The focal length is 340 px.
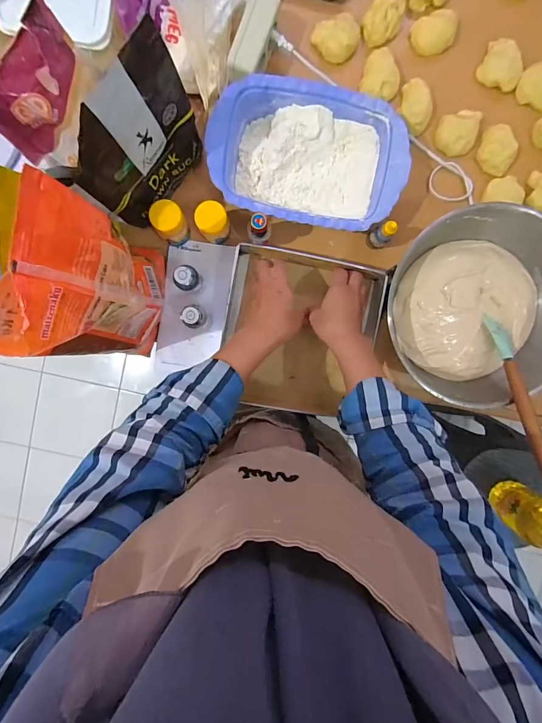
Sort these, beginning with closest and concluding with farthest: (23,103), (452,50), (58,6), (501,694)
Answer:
(501,694), (23,103), (58,6), (452,50)

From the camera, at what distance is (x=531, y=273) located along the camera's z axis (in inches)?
19.42

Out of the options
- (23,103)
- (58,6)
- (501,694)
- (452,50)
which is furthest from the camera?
(452,50)

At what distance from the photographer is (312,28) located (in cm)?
50.9

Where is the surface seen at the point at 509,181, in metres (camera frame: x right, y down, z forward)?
(0.352, -0.265, 0.500)

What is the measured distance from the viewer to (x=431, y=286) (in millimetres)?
491

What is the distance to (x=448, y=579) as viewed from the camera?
0.244m

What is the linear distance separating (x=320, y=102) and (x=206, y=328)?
35.9 cm

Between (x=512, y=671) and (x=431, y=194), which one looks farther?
(x=431, y=194)

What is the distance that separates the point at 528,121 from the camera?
1.690 ft

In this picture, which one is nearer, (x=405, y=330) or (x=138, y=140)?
(x=138, y=140)

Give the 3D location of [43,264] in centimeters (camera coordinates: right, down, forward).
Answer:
(-20.6, -8.8, 30.7)

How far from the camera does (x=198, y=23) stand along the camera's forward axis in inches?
18.04

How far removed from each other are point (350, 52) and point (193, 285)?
420mm

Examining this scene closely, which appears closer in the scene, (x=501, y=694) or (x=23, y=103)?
(x=501, y=694)

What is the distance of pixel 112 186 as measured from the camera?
0.420 meters

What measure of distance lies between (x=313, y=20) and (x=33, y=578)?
2.444ft

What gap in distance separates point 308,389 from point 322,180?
12.59 inches

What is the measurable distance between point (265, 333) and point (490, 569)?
1.000 feet

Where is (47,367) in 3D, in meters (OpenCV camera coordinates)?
(-0.859, 0.022, 1.300)

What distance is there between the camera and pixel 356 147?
496mm

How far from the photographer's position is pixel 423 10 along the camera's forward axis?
19.75 inches

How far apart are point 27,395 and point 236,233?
5.418 feet
